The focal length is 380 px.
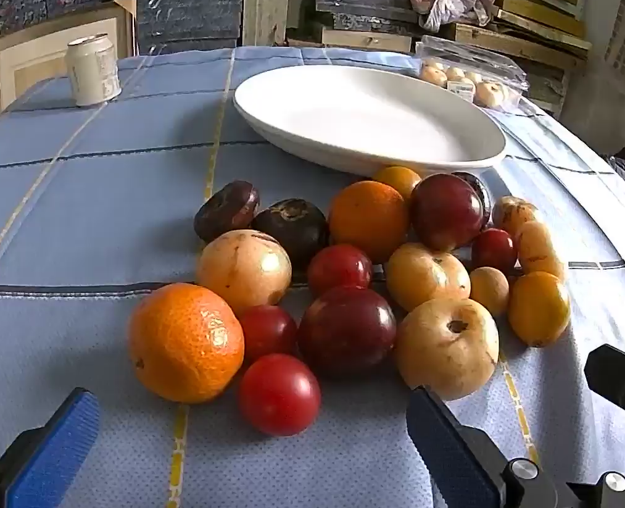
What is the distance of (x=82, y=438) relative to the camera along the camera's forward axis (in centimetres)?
8.4

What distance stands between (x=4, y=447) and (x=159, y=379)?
0.292ft

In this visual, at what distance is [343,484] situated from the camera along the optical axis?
0.127 meters

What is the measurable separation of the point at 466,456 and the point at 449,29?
1494 mm

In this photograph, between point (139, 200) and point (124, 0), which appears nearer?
point (139, 200)

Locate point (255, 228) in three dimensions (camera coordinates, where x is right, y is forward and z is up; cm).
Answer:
(-3.1, 20.9, 1.4)

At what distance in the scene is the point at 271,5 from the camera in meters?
1.190

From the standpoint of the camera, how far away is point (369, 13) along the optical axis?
1.208 m

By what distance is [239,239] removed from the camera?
173mm

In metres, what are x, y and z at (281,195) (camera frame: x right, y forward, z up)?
(-0.021, 0.263, 0.041)

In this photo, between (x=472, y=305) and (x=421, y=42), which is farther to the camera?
(x=421, y=42)

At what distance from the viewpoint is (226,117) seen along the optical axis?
36.5cm

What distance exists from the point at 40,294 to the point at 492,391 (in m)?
0.251

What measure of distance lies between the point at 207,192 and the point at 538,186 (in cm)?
31.5

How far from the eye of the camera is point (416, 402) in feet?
0.341

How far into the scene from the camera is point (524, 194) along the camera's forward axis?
12.39 inches

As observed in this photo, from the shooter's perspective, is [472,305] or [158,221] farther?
[158,221]

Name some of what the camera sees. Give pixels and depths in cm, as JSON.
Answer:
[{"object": "mandarin", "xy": [186, 341], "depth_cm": 12.2}, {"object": "blue checked tablecloth", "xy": [36, 244], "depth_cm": 20.7}, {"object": "red tomato", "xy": [279, 392], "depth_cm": 12.9}, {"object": "tan speckled fruit", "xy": [447, 349], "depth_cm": 13.9}, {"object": "empty white oval plate", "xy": [369, 120], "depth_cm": 37.1}, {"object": "dark plum", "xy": [346, 329], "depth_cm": 14.6}]
